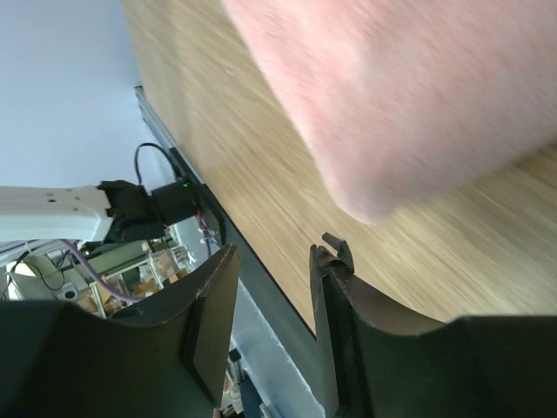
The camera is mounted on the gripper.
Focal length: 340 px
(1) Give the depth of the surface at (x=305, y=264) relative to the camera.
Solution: 29.9 cm
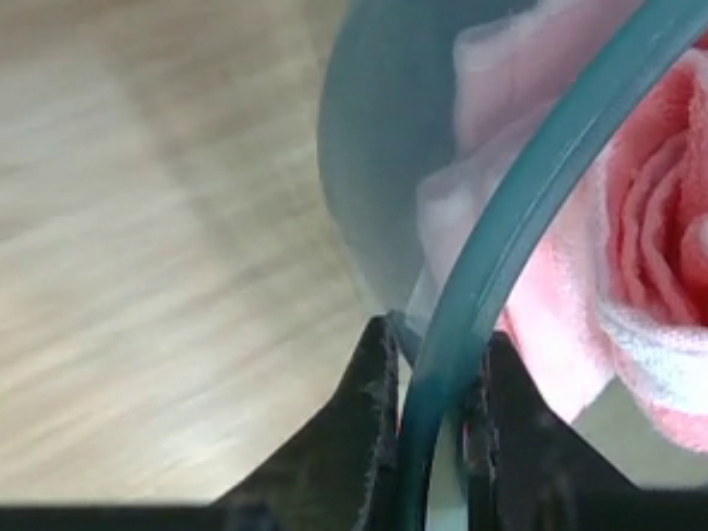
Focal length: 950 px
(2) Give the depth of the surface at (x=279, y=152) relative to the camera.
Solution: 20.5 cm
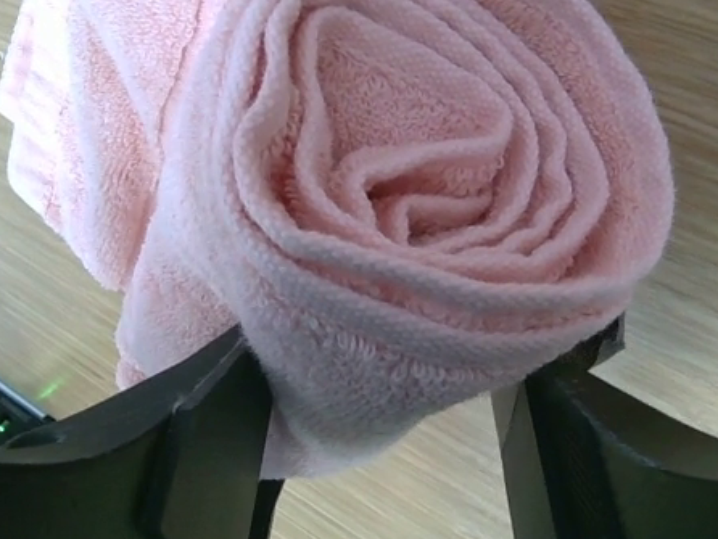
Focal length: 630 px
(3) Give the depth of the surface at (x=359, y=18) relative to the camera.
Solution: 9.8 cm
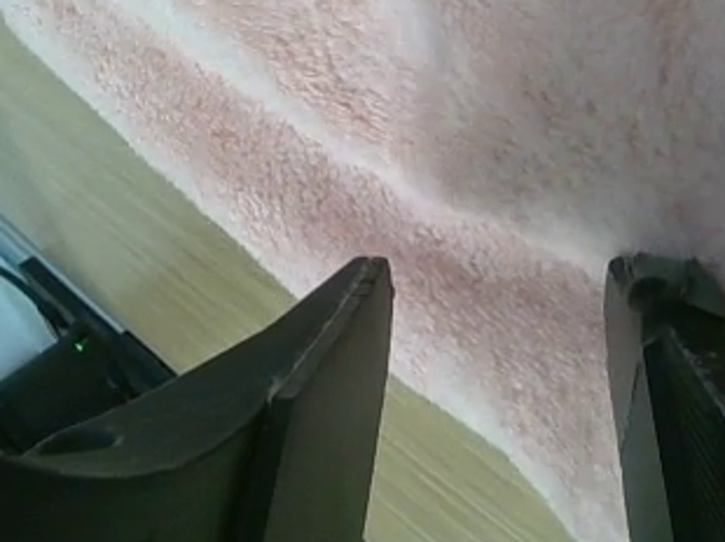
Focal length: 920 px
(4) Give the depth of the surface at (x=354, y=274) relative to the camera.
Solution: 13.7 cm
